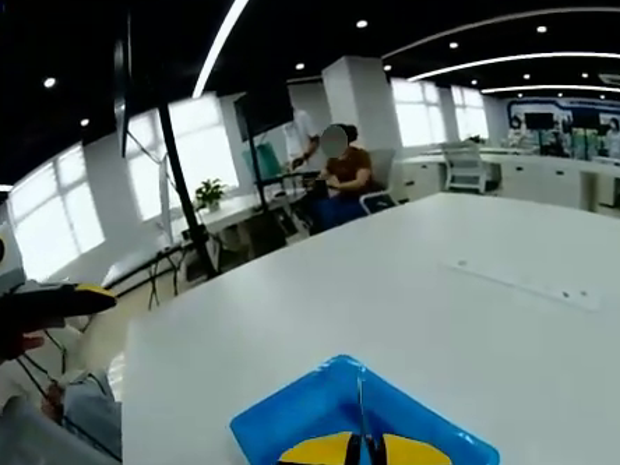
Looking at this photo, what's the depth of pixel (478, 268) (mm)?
436 mm

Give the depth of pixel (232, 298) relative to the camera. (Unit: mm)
576 mm

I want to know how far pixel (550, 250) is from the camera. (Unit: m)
0.427 m

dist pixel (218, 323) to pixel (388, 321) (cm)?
29.6 cm

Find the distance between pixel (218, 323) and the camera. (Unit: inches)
19.1 in

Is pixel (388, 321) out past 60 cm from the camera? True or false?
false

